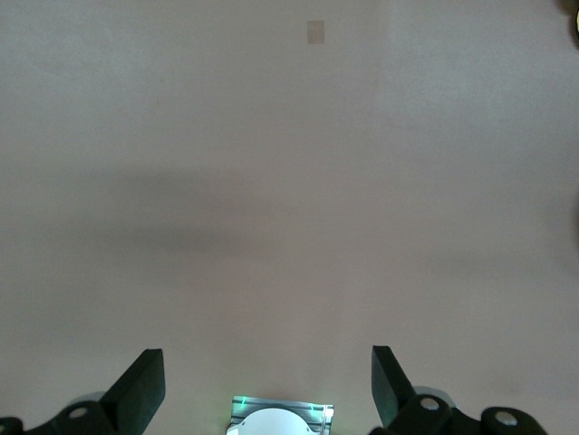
[request] Distance of the table at [263, 363] from camera < 55 inches? Write 1 for yes and 0 for no.
[reply] 1
[request] please estimate depth for the surface at [255, 294]
(in inches)
[reply] 23.9
[request] How far does the camera sit from the surface at [336, 144] in inches?
[reply] 20.9
[request] How far from the camera would you say the surface at [357, 298] is in inches?
[reply] 23.7
[request] What depth would a depth sensor at the camera report for the surface at [408, 227] in inches?
[reply] 22.2
[request] What distance separates the surface at [297, 275] from the camera in inches?
[reply] 23.4
